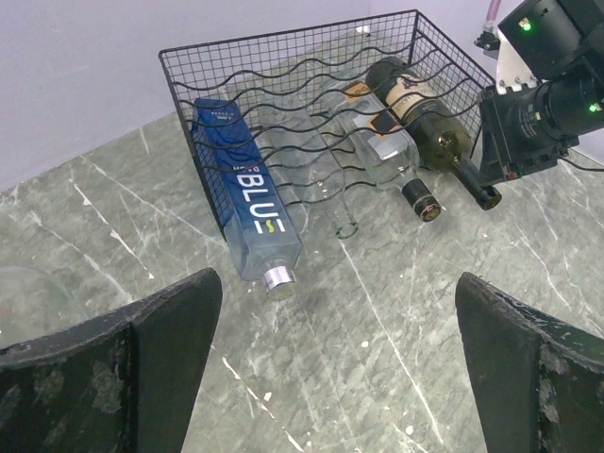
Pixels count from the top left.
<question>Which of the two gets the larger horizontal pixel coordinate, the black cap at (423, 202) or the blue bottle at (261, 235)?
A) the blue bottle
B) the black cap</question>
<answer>B) the black cap</answer>
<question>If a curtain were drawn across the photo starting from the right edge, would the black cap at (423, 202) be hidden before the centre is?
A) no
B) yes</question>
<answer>B) yes</answer>
